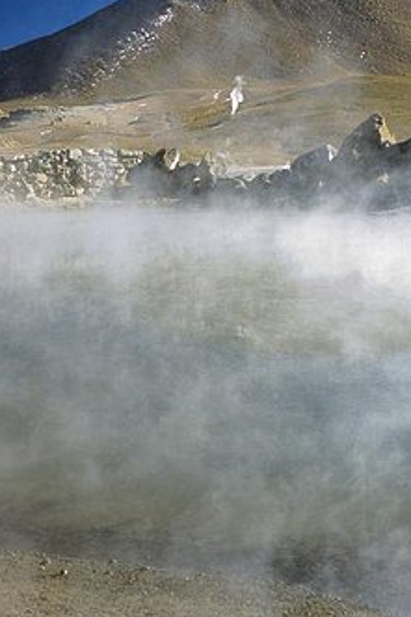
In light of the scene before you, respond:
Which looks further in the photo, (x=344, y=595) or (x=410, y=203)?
(x=410, y=203)

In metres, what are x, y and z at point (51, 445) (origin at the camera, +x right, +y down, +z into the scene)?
(-1.15, 1.01, 6.39)

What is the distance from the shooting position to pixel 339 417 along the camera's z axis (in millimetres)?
6800

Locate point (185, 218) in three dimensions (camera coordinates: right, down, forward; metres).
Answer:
(-0.60, -2.68, 24.29)

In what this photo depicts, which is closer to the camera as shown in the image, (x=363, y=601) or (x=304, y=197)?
(x=363, y=601)

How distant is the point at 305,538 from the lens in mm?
4881

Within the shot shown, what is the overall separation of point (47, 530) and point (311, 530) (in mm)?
1565

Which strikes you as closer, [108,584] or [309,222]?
[108,584]

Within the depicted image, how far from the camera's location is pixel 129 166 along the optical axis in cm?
3633

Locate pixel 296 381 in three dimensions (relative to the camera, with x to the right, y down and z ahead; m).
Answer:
(0.85, 0.67, 7.74)

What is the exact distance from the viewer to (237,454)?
6106mm

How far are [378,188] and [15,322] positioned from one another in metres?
16.6

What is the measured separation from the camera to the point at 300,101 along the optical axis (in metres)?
69.0

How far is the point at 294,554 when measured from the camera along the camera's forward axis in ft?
15.4

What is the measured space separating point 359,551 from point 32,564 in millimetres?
1789

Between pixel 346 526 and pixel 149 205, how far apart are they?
24.8 m

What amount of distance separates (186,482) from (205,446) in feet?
1.98

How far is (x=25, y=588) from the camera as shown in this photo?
4.40m

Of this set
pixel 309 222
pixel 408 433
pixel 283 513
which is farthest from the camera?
pixel 309 222

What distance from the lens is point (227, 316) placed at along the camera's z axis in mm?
10419

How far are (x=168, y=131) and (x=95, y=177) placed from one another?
88.4 feet

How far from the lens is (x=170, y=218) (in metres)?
24.3

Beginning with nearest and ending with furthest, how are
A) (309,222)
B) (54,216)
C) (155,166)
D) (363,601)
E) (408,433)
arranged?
(363,601) < (408,433) < (309,222) < (54,216) < (155,166)
